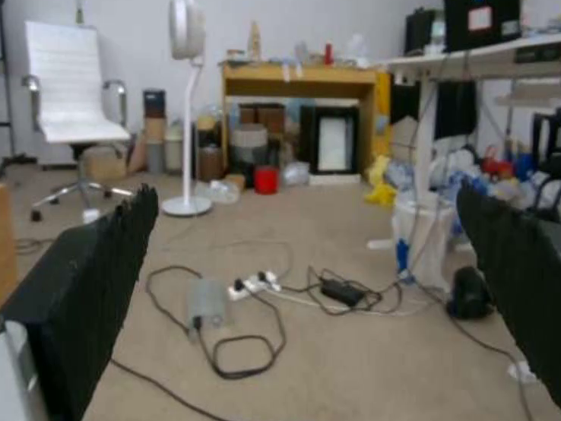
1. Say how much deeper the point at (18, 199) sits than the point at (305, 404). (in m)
Around 1.65 m
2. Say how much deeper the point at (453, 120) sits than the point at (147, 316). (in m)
Around 2.43 m
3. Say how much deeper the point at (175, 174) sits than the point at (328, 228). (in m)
Around 1.17 m
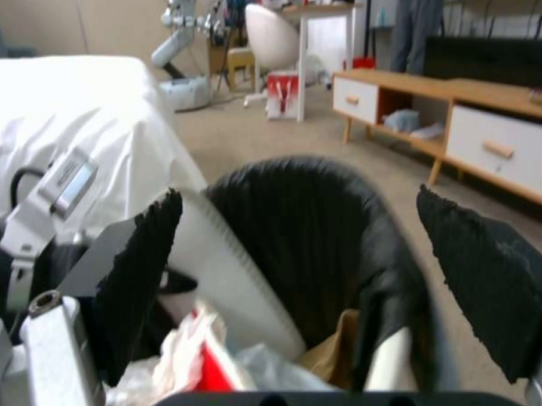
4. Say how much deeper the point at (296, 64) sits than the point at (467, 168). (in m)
Around 1.61 m
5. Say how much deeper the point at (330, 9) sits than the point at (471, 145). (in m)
Around 1.23 m
